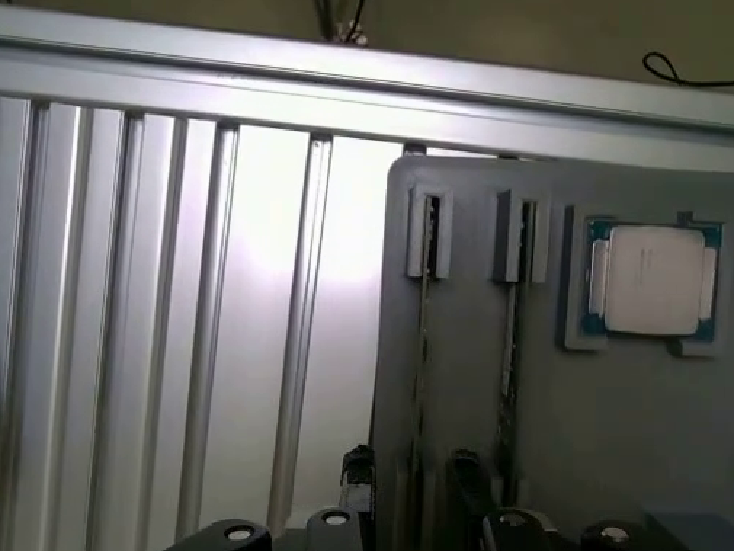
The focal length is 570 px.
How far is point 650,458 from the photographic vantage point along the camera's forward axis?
0.769 ft

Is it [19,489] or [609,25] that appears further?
[609,25]

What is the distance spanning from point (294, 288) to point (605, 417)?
0.461 ft

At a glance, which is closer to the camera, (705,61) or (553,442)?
(553,442)

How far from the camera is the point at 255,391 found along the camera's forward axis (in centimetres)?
24.3

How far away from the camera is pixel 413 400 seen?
23.0 cm

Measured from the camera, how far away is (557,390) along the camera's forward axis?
0.233 m

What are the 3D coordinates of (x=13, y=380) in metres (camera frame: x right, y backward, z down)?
(-0.152, -0.241, 0.045)

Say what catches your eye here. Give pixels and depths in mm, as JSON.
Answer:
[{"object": "ram", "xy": [419, 352], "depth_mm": 228}, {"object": "square processor", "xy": [646, 281], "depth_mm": 221}]

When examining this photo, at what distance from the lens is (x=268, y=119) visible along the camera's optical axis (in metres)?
0.241

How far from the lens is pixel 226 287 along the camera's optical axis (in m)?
0.242

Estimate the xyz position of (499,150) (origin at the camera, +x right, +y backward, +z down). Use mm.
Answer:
(55, -242, -52)

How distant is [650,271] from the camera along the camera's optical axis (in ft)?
0.726

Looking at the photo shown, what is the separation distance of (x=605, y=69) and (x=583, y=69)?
0.042 meters

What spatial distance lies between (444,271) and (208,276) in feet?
0.333

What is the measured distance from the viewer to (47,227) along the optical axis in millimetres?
241

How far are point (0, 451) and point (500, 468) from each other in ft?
0.695
